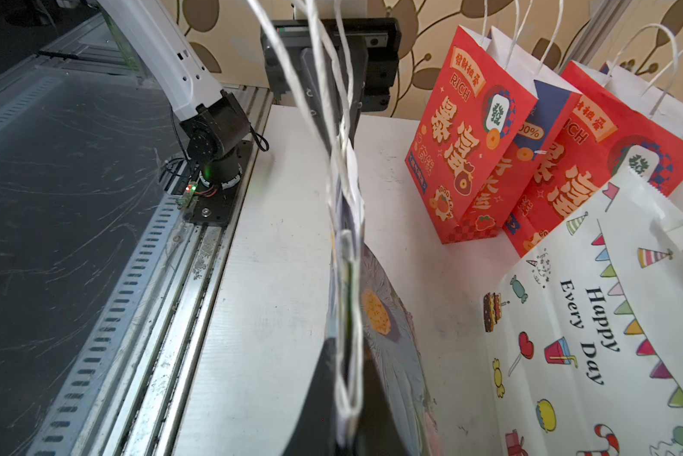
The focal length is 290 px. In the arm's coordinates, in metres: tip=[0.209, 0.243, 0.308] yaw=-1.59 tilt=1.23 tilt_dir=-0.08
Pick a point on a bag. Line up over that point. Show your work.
Bag: at (618, 363)
Spot straight below the gripper: (347, 357)
Gap right in the picture ≈ 0.219 m
Gap up in the picture ≈ 0.034 m, after correcting for the viewing angle (in raw pixels, the point is below the landing spot)
Picture right, in the arm's axes = (cos(yaw), sin(yaw)) = (cos(-1.59), sin(-1.59)) = (-0.019, -1.000)
Picture up, in the arm's axes = (-sin(yaw), cos(yaw)) = (1.000, -0.019)
Move = gap right × picture right + gap up × picture up = 0.219 × (-0.019, -1.000) + 0.034 × (1.000, -0.019) = (0.030, -0.220) m
Goal = tip + move = (0.209, 0.243) + (0.030, -0.220) = (0.239, 0.023) m
Length of the move = √(0.030² + (-0.220)²) = 0.222 m
Lined up before the move (within 0.02 m)? 0.222 ≥ 0.02, so no
